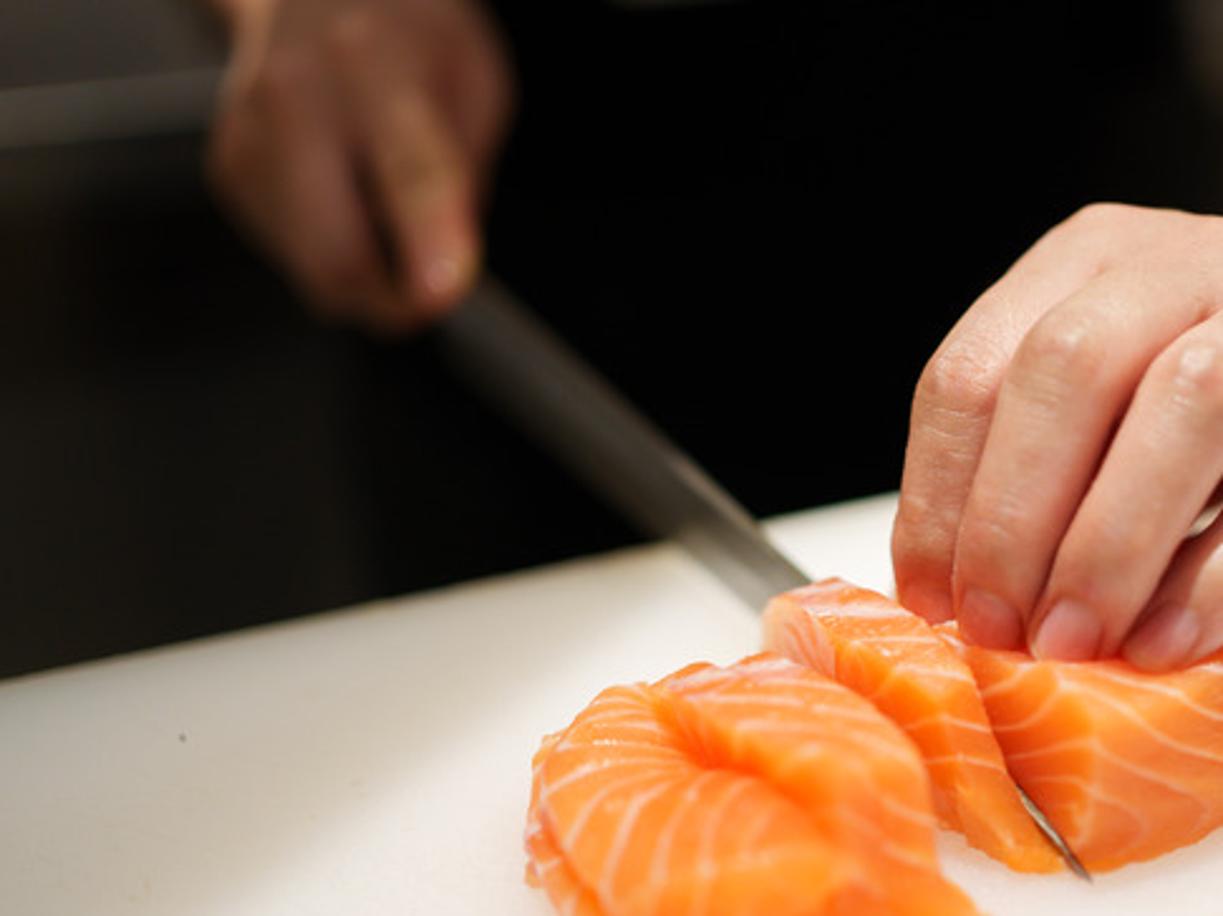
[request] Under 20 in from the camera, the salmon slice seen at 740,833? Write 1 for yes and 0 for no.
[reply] 1
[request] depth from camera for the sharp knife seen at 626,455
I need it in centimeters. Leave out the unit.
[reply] 46.3
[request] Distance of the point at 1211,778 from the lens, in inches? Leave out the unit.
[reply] 13.5
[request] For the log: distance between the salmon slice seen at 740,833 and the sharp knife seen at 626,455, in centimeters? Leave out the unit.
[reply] 16.0
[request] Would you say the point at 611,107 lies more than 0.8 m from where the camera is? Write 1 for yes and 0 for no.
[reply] 0
